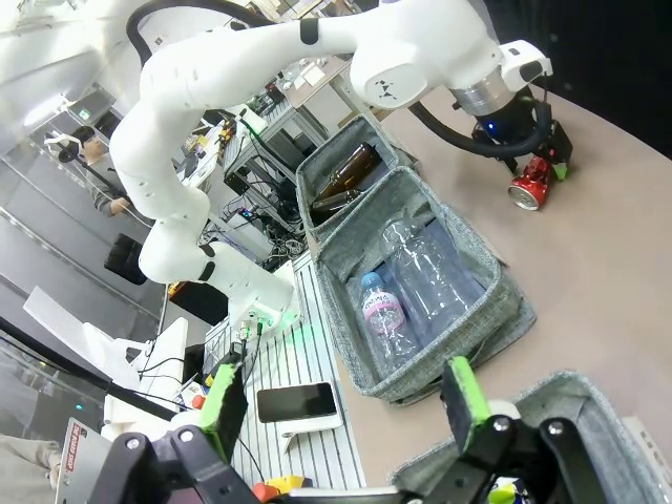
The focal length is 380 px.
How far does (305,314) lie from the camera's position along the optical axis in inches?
37.09

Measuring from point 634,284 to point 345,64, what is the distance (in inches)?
79.98

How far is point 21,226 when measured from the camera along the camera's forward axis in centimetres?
304.3

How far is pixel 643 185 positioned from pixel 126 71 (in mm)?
5765

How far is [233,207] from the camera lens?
7.928ft

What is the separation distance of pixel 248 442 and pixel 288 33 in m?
0.824

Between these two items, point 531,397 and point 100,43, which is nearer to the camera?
point 531,397

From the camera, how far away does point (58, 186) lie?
3.603 meters

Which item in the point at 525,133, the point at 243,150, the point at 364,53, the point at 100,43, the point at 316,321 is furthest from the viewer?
the point at 100,43

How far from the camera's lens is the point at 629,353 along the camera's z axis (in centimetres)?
31.0

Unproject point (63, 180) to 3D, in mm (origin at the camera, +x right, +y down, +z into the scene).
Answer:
(-3332, -986, 3697)

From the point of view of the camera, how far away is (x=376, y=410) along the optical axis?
49.1 cm

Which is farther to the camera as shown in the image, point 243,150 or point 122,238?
point 122,238

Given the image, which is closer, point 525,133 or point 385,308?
point 525,133

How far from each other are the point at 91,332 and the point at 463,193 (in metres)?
1.180

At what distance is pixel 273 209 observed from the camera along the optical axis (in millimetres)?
2478

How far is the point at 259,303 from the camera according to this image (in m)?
0.947

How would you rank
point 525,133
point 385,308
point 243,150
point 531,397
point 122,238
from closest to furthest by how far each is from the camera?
1. point 531,397
2. point 525,133
3. point 385,308
4. point 243,150
5. point 122,238

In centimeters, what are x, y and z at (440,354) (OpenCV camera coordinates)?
(11.1, 10.0, 38.8)

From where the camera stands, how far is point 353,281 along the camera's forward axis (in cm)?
64.5

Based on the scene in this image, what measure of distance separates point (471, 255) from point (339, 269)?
271 mm

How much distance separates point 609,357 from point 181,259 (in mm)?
805

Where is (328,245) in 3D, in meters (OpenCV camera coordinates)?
(-0.014, -0.026, 0.617)
